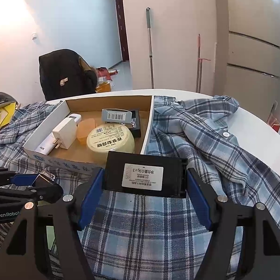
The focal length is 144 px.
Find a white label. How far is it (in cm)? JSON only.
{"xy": [142, 175], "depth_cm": 10.9}
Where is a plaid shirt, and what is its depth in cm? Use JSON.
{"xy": [202, 144], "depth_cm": 21.1}
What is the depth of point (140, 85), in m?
1.64
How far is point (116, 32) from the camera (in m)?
3.37
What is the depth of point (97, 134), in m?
0.21
